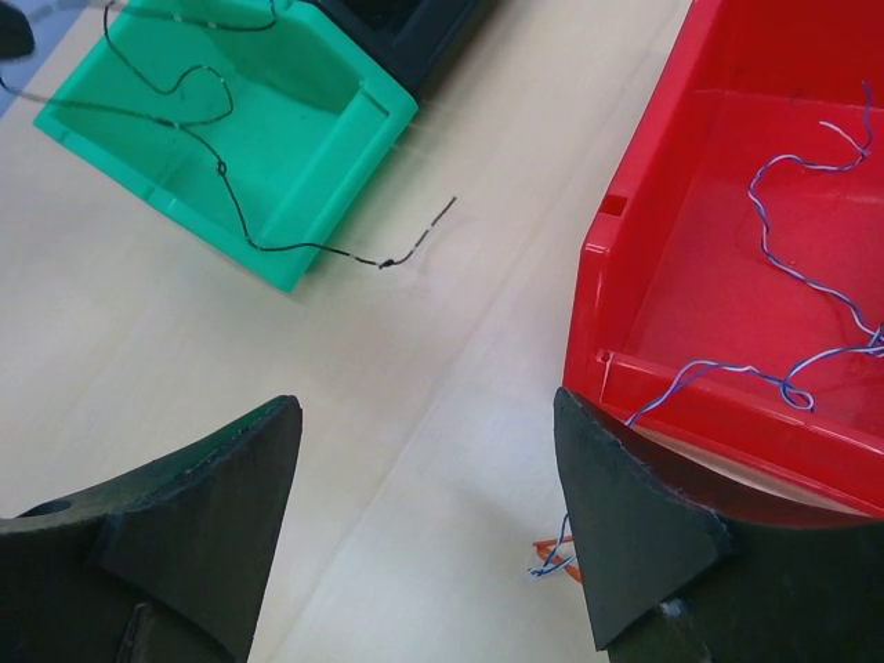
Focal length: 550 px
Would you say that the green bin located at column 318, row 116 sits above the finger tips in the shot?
Yes.

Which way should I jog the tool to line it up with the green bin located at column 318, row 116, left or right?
Left.

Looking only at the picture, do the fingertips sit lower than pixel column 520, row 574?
No.

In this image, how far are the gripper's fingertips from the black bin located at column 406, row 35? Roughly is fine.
8 in.

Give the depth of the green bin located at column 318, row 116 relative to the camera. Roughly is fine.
13 in.

